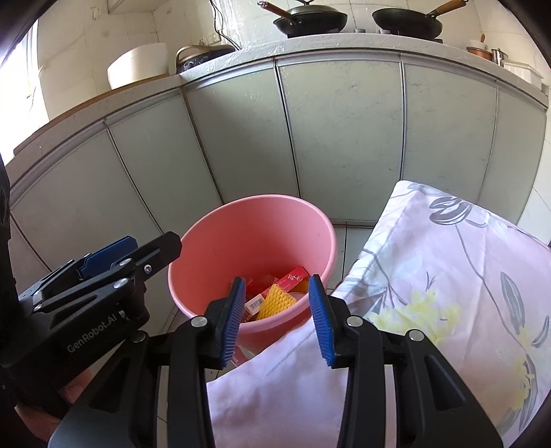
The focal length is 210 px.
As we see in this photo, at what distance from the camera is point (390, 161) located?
0.638 meters

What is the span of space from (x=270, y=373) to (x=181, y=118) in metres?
0.831

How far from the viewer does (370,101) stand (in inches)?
20.68

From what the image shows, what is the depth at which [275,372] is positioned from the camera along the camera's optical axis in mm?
144

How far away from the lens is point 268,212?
351 mm

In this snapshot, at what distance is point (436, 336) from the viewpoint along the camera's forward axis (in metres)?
0.137

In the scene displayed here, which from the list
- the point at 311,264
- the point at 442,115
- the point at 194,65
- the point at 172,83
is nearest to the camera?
the point at 311,264

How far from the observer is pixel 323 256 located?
30.4cm

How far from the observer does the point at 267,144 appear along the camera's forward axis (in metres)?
0.735

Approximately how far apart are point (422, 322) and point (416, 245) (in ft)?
0.332

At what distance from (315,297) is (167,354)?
74 millimetres

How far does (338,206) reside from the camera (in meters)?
0.835

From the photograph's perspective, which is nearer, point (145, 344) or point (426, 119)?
point (145, 344)

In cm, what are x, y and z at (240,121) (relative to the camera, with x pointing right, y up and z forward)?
(-12.7, 38.4, 69.5)

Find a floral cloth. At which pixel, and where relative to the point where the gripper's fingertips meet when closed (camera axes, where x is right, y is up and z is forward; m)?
[448, 276], offset (0.193, -0.018, 0.047)

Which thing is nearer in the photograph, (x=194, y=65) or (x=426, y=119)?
(x=426, y=119)

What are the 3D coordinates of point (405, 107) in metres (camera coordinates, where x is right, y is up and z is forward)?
(0.403, 0.377, 0.494)

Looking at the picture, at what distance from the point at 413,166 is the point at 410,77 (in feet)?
1.045
